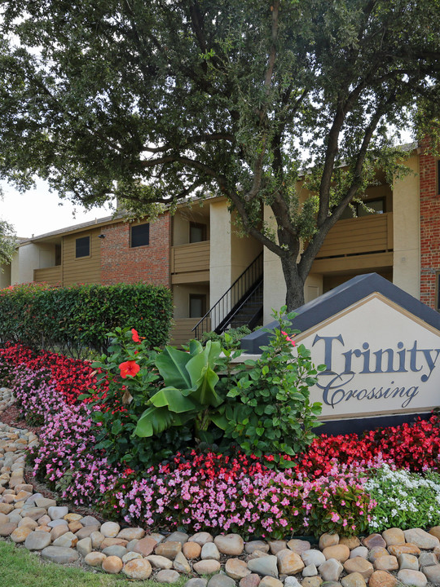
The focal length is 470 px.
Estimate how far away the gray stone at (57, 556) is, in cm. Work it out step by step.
Endpoints: (40, 552), (79, 557)
Physical span: about 25.5 cm
Span in the image = sqrt((79 - 40)^2 + (557 - 552)^2) = 39 px
Distance from the camera = focal length * physical span / span in the image = 470 * 25.5 / 39 = 307.3 cm
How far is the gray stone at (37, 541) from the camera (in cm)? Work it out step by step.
Endpoints: (24, 540), (51, 540)
Physical span: about 18.1 cm
Span in the image = 51 - 24 = 27 px
Distance from the camera = focal length * physical span / span in the image = 470 * 18.1 / 27 = 315.1 cm
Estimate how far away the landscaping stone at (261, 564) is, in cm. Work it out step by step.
Endpoints: (247, 566), (277, 566)
Physical span: about 18.4 cm
Span in the image = 277 - 247 = 30 px
Distance from the camera = focal length * physical span / span in the image = 470 * 18.4 / 30 = 288.3 cm
